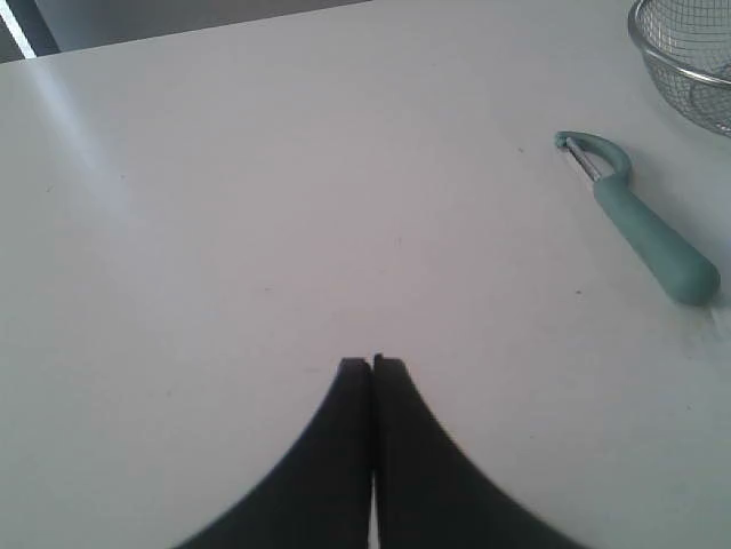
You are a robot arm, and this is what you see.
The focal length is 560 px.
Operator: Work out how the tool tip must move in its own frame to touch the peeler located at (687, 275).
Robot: Move 155 millimeters right, 36 millimeters down and 152 millimeters forward.
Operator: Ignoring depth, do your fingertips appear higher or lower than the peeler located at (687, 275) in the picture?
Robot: The fingertips are lower in the picture.
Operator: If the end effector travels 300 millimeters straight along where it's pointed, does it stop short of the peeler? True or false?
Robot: False.
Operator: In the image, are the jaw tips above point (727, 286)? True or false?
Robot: False.
